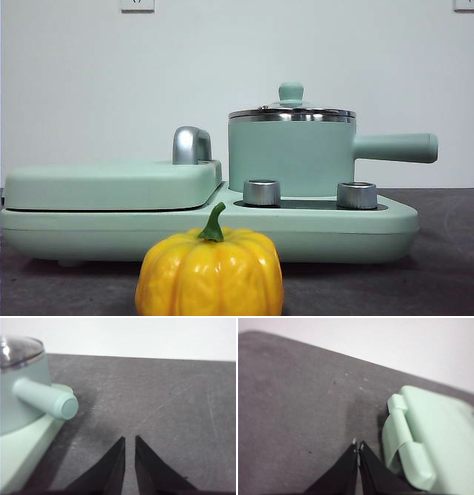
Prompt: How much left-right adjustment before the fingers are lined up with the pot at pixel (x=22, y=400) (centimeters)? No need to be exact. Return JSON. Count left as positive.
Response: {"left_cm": 14}

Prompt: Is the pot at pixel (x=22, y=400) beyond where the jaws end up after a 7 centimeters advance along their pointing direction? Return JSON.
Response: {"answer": true}

